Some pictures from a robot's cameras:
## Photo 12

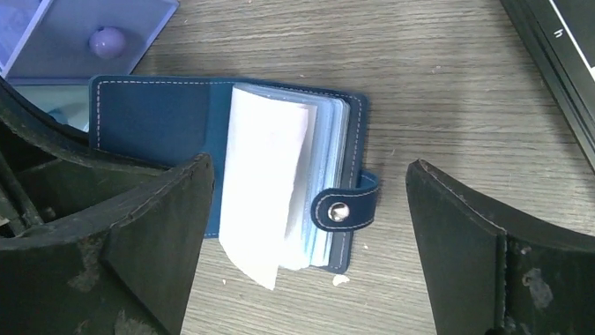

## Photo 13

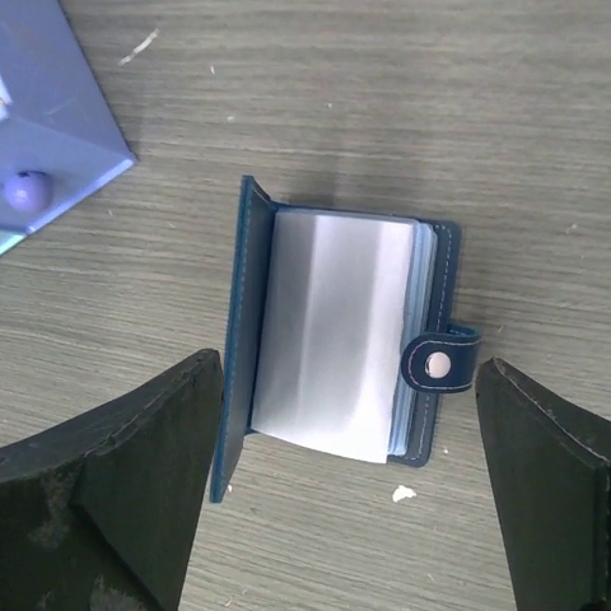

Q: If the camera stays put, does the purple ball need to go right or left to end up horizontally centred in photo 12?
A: right
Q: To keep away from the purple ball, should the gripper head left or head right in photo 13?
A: right
